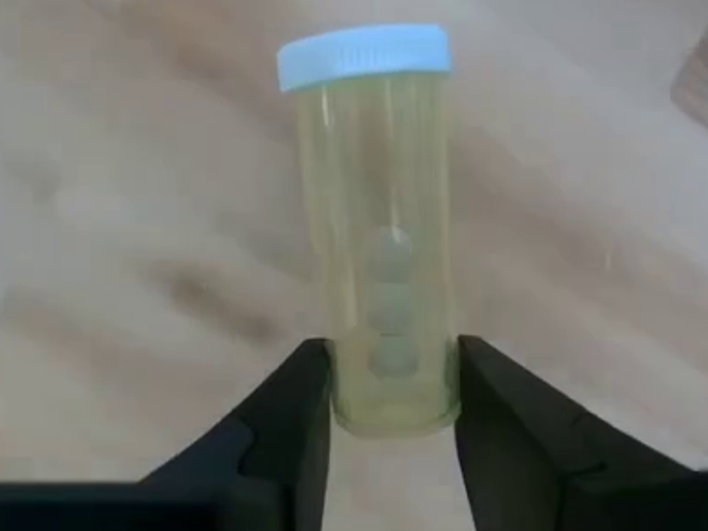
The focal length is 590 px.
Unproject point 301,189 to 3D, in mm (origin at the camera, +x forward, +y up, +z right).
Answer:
(139, 18, -12)

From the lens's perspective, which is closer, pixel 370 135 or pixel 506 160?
pixel 370 135

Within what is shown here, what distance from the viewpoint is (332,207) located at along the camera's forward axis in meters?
0.10

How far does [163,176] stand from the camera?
140mm

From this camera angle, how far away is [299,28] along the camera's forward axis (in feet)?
0.43

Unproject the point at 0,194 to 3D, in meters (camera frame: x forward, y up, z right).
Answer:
(0.144, 0.018, -0.089)

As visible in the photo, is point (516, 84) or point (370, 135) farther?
point (516, 84)

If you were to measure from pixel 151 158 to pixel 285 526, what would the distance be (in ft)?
0.33

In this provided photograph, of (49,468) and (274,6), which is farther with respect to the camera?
(49,468)

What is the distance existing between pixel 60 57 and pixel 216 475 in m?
0.12

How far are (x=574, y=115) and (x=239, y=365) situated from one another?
98 millimetres

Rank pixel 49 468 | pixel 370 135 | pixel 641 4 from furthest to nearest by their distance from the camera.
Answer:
pixel 49 468 > pixel 641 4 > pixel 370 135

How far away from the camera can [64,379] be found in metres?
0.15

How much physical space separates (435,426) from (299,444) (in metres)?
0.04

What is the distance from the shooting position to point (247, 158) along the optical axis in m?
0.14

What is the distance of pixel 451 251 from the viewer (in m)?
0.14

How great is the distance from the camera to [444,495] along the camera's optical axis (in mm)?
151

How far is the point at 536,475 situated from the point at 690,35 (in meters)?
0.11

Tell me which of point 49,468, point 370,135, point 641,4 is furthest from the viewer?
point 49,468

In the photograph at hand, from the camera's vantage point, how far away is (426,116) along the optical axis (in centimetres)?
10.0

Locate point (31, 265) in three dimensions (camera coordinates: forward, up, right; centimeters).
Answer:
(14.7, 0.0, -8.2)

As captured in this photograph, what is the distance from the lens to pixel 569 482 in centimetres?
6.2

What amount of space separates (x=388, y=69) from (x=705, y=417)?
114 millimetres
